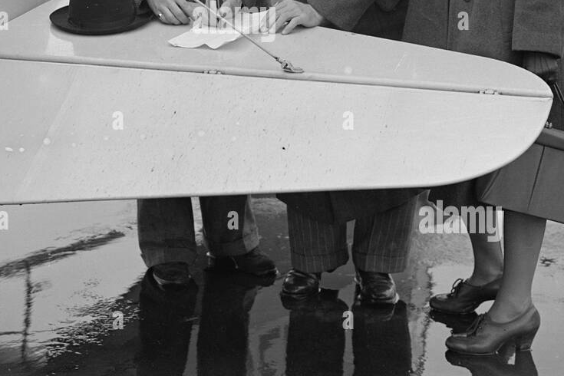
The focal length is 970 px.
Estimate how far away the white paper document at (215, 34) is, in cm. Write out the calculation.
Opposite edges: (169, 39), (273, 22)
Real size ≈ 33.0 cm
Size in the image = √((273 - 169)² + (39 - 22)²) = 105 px
Depth = focal length × real size / size in the image = 970 × 33.0 / 105 = 304.9 cm
